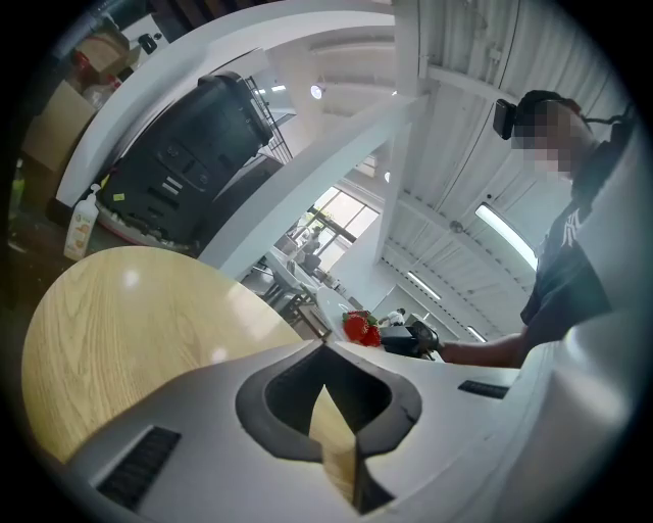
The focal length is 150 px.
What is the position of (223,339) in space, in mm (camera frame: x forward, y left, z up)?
(221, 178, -138)

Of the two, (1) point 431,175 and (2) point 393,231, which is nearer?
(1) point 431,175

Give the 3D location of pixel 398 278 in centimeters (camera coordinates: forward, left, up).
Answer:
(367.5, -180.4, -45.6)

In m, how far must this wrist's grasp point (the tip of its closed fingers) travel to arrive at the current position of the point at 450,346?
0.291

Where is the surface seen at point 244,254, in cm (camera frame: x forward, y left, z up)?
(75.8, 43.7, 2.9)

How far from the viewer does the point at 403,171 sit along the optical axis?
190.4 centimetres

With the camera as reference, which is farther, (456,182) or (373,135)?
(456,182)

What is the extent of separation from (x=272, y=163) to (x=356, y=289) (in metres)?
3.311

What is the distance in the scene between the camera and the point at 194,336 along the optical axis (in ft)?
0.571

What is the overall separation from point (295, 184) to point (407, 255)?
355.3 cm

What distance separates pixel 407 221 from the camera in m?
2.744

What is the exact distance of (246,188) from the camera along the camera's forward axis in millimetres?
929

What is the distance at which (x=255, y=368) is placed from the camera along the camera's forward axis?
2.47 inches

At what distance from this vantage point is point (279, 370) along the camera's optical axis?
0.063m

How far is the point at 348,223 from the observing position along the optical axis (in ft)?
12.137

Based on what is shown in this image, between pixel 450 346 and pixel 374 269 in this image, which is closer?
pixel 450 346

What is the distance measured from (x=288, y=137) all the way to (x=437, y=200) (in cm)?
443.5

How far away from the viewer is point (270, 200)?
731 millimetres

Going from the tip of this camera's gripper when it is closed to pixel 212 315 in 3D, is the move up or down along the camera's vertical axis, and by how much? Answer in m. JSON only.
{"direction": "down", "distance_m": 0.050}

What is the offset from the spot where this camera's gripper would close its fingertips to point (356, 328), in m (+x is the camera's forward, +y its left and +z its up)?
(0.086, -0.032, -0.038)

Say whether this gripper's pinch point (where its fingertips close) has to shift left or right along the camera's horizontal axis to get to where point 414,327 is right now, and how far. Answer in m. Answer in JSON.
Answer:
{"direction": "right", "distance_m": 0.166}

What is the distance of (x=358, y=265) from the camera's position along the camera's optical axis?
380.3 cm

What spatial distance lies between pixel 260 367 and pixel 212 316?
0.258 meters

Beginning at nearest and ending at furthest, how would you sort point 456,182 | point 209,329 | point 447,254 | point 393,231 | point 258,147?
point 209,329 < point 258,147 < point 456,182 < point 447,254 < point 393,231

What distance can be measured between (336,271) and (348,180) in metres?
2.531

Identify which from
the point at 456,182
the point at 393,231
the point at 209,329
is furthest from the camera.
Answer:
the point at 393,231

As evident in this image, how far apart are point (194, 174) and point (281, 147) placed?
476.3 cm
